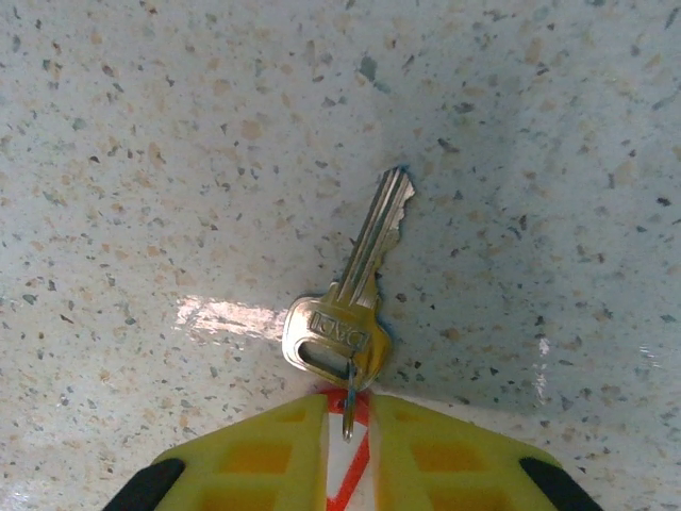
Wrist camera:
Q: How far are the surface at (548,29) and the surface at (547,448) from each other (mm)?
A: 89
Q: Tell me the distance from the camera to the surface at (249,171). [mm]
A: 90
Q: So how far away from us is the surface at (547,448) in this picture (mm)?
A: 97
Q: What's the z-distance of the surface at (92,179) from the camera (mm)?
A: 99
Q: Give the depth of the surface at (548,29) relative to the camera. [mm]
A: 70
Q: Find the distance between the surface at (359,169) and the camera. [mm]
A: 85
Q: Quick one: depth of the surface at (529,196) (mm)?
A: 80
